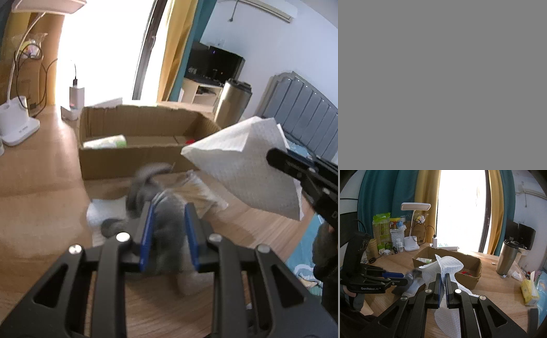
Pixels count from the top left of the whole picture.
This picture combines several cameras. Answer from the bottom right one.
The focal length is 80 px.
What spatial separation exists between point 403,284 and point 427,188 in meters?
0.75

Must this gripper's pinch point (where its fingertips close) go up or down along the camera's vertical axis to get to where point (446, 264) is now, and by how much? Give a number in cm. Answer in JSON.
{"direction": "up", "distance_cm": 2.2}

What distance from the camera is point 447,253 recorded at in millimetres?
363

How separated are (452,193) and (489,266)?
123.7 cm

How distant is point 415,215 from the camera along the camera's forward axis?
52.8 cm

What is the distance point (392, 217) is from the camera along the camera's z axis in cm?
42.7

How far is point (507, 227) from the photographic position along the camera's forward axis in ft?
3.51

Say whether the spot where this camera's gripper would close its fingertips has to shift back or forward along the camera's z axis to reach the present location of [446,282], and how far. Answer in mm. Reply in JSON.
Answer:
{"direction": "back", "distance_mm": 34}

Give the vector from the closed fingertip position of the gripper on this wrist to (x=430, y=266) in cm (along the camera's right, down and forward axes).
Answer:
(-2.2, -1.5, 1.6)

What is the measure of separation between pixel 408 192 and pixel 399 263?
0.66m

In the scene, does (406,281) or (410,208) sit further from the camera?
(410,208)

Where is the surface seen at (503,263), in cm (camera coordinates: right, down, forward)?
(27.9, 4.1, 28.4)

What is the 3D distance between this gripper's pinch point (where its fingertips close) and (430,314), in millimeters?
133

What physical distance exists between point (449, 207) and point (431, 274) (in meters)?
1.27

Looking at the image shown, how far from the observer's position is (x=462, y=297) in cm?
6.7

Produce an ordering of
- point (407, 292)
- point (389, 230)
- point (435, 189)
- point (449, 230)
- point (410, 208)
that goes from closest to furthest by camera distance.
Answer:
point (407, 292)
point (410, 208)
point (389, 230)
point (435, 189)
point (449, 230)

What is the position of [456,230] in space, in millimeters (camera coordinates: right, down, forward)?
(238, -396, 1277)

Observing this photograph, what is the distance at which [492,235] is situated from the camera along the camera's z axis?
820mm

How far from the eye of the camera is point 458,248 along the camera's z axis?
1.868 feet

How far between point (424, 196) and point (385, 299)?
0.76 metres

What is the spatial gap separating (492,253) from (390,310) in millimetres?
1162

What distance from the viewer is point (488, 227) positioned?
1.06 m

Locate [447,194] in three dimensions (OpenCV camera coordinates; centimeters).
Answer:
(8.3, -98.3, 102.9)

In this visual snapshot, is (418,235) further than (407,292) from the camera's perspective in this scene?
Yes

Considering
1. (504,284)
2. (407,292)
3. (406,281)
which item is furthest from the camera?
(504,284)

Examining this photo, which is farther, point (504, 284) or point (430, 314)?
point (504, 284)

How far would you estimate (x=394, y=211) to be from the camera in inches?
22.30
